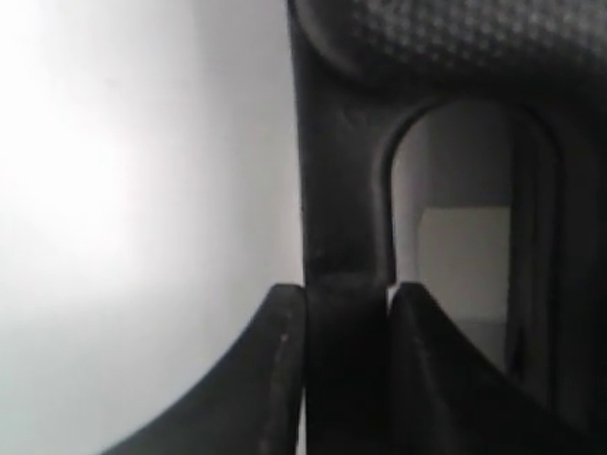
### Range to the handle bar at x=344, y=295? A rough figure will do. Reply in plain English.
I'd say 4 inches.

### Check whether the distance from the camera to the spot at x=46, y=428 is below 9 inches. Answer yes or no.
yes

### Work out which of the pebbled case lid at x=566, y=4 and the spot at x=415, y=186 is closer to the camera. Reply in plain English.
Going with the pebbled case lid at x=566, y=4.

